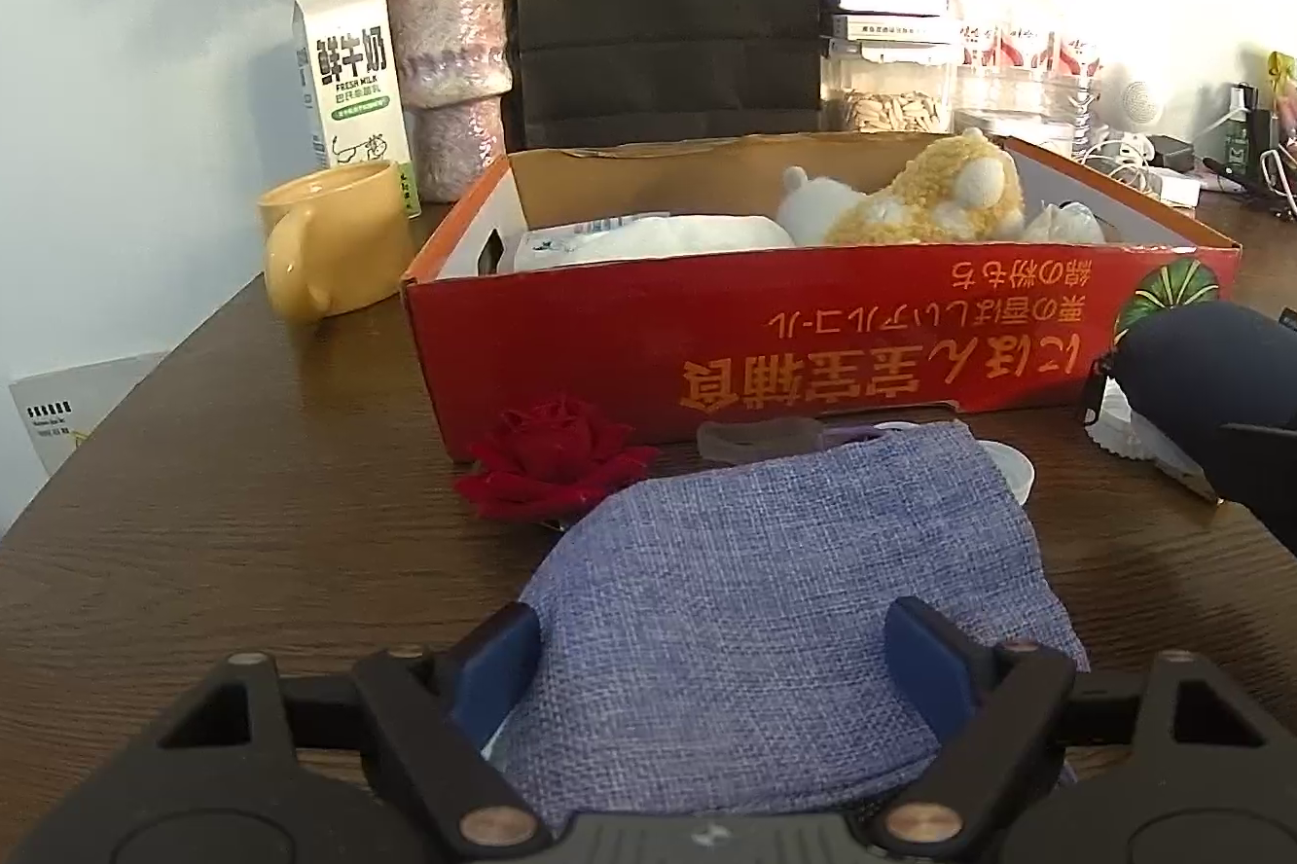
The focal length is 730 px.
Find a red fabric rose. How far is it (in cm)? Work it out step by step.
Pixel: (549, 458)
Edges: (455, 487), (630, 439)
Size in the image = √((630 - 455)² + (487 - 439)²) = 181 px
Physical size ≈ 5.5 cm
Depth = focal length · physical size / size in the image = 730 · 5.5 / 181 = 22.2 cm
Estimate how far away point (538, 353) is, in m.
0.23
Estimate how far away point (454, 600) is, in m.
0.20
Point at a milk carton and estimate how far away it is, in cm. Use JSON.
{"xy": [349, 69], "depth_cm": 47.5}
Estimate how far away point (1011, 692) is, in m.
0.08
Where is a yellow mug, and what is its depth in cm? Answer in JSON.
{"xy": [330, 244], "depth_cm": 36.3}
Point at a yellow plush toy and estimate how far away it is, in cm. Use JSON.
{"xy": [933, 191], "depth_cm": 28.4}
